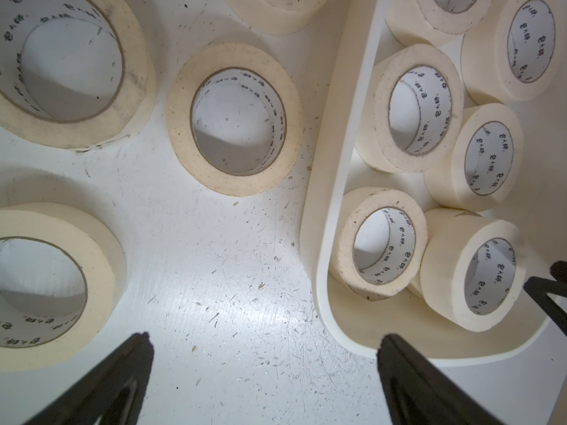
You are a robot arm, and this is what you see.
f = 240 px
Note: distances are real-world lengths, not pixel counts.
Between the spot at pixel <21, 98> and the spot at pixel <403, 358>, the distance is 25.8 cm.
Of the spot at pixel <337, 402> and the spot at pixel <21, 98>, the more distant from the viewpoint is the spot at pixel <337, 402>.
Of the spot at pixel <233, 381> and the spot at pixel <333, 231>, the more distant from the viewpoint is the spot at pixel <233, 381>.
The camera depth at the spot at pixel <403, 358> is 8.2 cm.
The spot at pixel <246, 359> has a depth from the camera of 26.8 cm.
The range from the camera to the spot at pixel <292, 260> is 26.8 cm.
